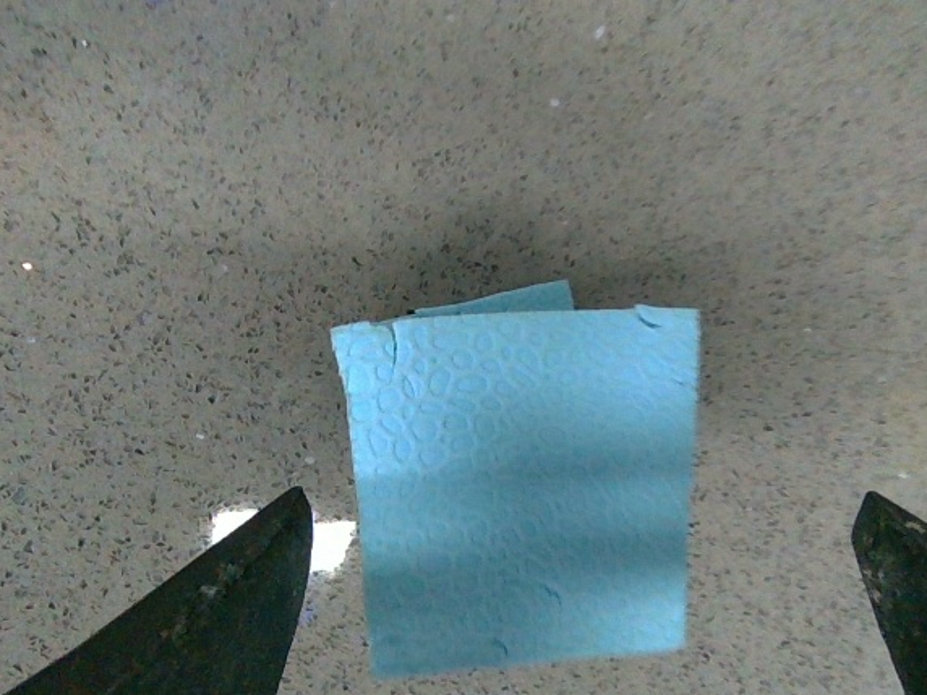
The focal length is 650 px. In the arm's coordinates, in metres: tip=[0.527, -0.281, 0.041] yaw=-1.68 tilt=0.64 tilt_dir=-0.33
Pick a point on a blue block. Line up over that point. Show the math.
Blue block: at (524, 438)
Spot straight below the gripper: (567, 531)
Gap right in the image ≈ -0.008 m
Gap up in the image ≈ 0.015 m
Image right, in the arm's axes = (cos(yaw), sin(yaw)) = (cos(-1.68), sin(-1.68)) = (-0.109, -0.994)
Image up, in the arm's axes = (-sin(yaw), cos(yaw)) = (0.994, -0.109)
Move = gap right × image right + gap up × image up = -0.008 × (-0.109, -0.994) + 0.015 × (0.994, -0.109) = (0.016, 0.006) m
Target = tip + move = (0.527, -0.281) + (0.016, 0.006) = (0.543, -0.275) m
Length of the move = √(0.016² + 0.006²) = 0.017 m
Lined up before the move (within 0.02 m)? 0.017 < 0.02, so yes
